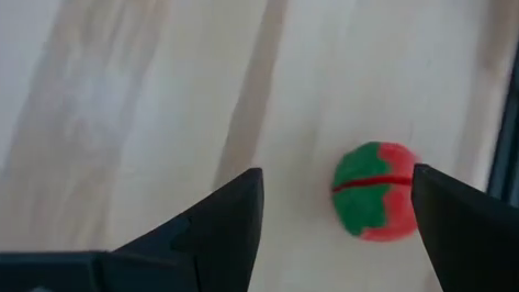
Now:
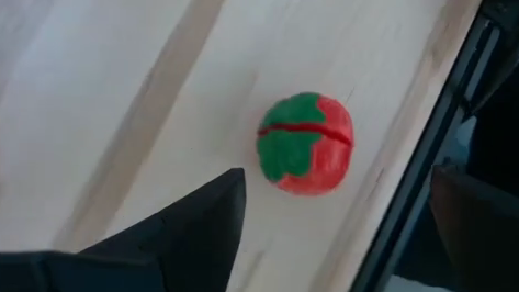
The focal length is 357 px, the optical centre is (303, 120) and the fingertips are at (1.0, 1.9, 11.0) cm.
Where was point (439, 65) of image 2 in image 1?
[496, 73]
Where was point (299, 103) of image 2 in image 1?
[363, 157]
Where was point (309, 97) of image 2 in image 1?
[371, 148]
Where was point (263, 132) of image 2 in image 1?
[337, 189]
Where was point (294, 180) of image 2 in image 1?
[374, 231]
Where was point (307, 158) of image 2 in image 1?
[381, 210]
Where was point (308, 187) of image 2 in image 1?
[389, 234]
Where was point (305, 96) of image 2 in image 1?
[368, 147]
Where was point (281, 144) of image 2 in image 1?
[355, 200]
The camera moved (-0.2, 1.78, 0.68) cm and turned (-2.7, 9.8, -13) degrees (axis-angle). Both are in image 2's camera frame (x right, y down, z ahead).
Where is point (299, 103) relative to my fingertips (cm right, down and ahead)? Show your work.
Same point in image 1: (363, 157)
Lens distortion: small
Without the rotation = (363, 157) rotated by (2.7, -9.8, 13) degrees = (294, 145)
Disparity in y = 145 - 103 = 42 px
Pixels from centre = 145 - 120 = 25 px
Depth = (focal length * move down - pixels from centre * move ahead) / disparity = (357 * 1.78 - 25 * 0.68) / 42 = (635.46 - 17) / 42 = 618.46 / 42 = 14.7 cm
Right of the camera = (x - centre x) * depth / focal length = (299 - 303) * 14.7 / 357 = -0.2 cm
Down from the camera = (y - centre y) * depth / focal length = (103 - 120) * 14.7 / 357 = -0.7 cm
From the fingertips = (right, down, depth) - fingertips = (-0.2, -0.7, 14.7) - (1.0, 1.9, 11.0) = (-1.2, -2.6, 3.7) cm
Between the fingers? no
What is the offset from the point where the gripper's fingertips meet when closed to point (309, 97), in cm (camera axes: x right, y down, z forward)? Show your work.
Same point in image 1: (371, 148)
Lens distortion: small
Without the rotation = (371, 148) rotated by (2.7, -9.8, 13) degrees = (304, 138)
Disparity in y = 138 - 97 = 41 px
Pixels from centre = 138 - 120 = 18 px
Depth = (focal length * move down - pixels from centre * move ahead) / disparity = (357 * 1.78 - 18 * 0.68) / 41 = (635.46 - 12.24) / 41 = 623.22 / 41 = 15.2 cm
Right of the camera = (x - centre x) * depth / focal length = (309 - 303) * 15.2 / 357 = 0.3 cm
Down from the camera = (y - centre y) * depth / focal length = (97 - 120) * 15.2 / 357 = -1.0 cm
From the fingertips = (right, down, depth) - fingertips = (0.3, -1.0, 15.2) - (1.0, 1.9, 11.0) = (-0.7, -2.9, 4.2) cm
Between the fingers? no
